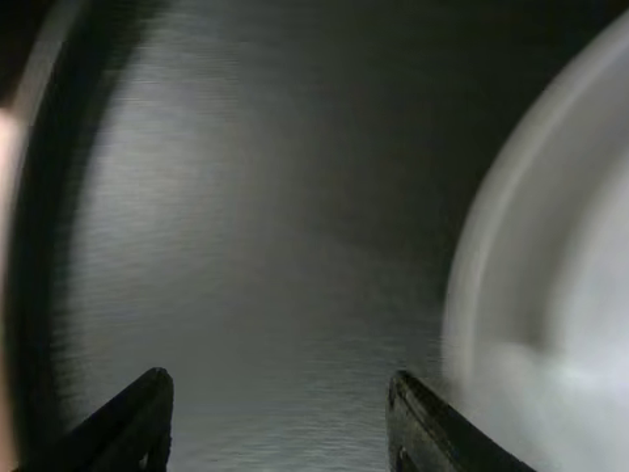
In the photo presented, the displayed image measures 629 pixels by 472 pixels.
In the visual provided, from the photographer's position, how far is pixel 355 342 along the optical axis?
13.3 centimetres

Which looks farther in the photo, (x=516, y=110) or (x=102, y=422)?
(x=516, y=110)

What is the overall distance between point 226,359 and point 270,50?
108mm

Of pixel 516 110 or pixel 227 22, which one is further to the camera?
pixel 227 22

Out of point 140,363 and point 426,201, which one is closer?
point 426,201

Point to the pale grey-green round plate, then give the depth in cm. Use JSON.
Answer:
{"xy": [595, 262], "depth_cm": 11.1}

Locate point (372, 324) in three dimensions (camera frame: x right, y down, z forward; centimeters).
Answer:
(1.7, 2.7, 13.1)

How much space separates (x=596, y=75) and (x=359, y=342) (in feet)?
0.308

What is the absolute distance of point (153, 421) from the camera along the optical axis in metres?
0.081

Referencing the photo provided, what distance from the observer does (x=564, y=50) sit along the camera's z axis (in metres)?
0.117

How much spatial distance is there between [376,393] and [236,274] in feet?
0.195

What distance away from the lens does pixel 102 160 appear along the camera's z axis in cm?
16.6

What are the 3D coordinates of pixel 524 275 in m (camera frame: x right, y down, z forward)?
(0.054, 0.010, 0.115)

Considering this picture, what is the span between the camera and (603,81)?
4.30 inches

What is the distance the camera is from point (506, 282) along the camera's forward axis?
4.57 inches

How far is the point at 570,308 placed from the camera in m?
0.112

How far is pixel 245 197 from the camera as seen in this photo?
146 millimetres

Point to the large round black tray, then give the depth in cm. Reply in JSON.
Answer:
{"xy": [254, 197], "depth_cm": 14.5}

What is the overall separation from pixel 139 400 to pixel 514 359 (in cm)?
9.3
